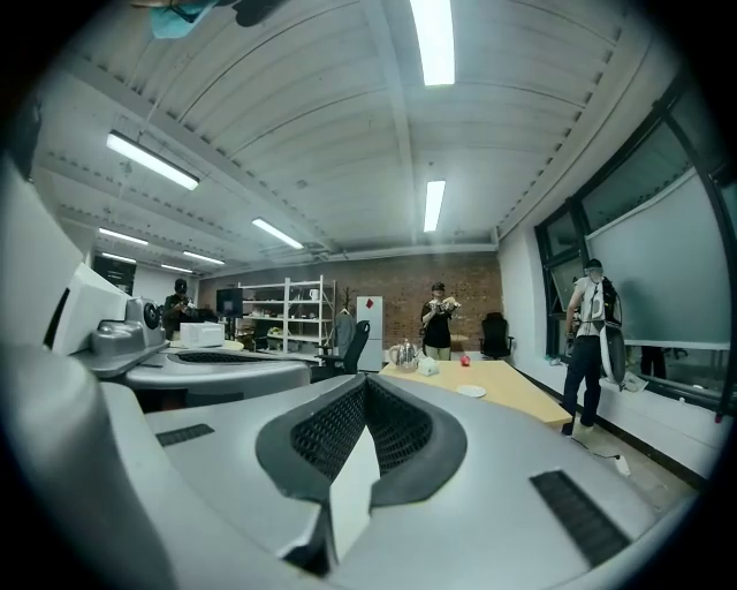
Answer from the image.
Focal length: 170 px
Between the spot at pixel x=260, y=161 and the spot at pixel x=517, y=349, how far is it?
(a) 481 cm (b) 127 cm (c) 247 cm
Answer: (a) 481 cm
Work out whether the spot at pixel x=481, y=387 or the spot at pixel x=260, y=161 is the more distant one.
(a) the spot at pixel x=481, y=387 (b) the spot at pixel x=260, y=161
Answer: (b) the spot at pixel x=260, y=161
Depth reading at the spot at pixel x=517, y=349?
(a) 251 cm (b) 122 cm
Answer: (a) 251 cm
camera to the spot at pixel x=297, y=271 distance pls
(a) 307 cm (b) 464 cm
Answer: (b) 464 cm
